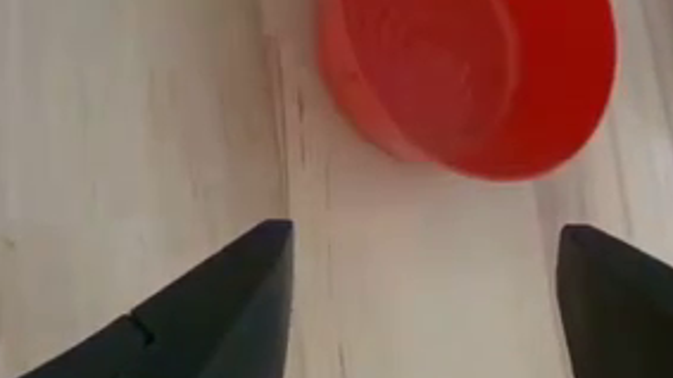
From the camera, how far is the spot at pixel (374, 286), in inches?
11.3 inches
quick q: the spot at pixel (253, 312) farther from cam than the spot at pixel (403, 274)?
Nope
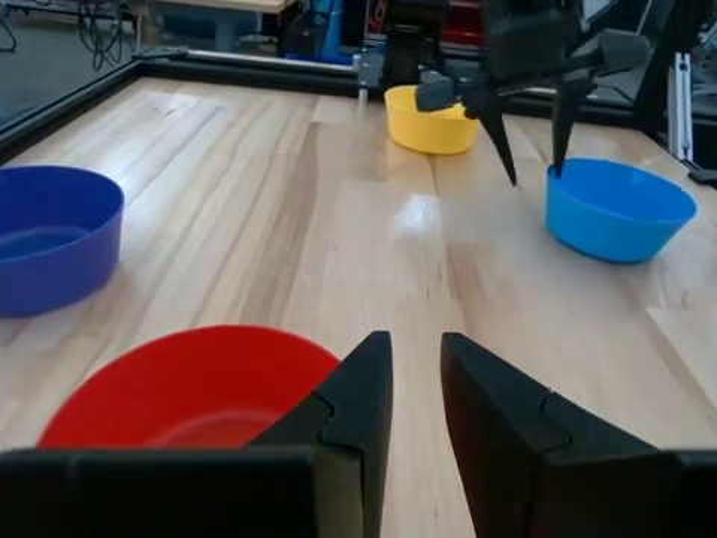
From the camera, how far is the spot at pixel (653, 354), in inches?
12.0 inches
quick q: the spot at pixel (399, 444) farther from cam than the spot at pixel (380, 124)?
Nope
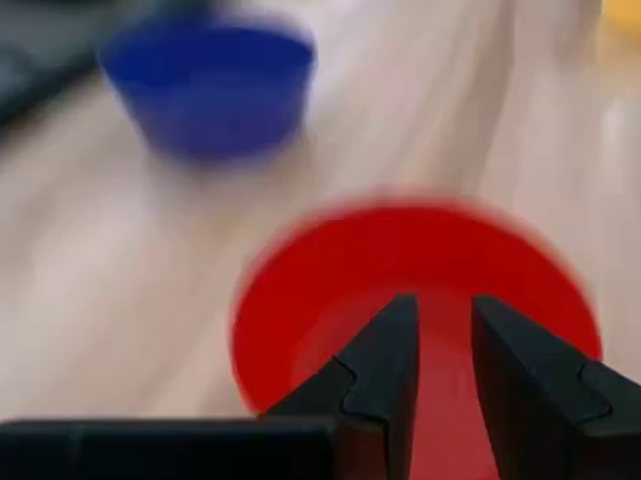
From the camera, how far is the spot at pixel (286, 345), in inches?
8.0 inches
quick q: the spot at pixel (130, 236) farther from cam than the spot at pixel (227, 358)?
Yep
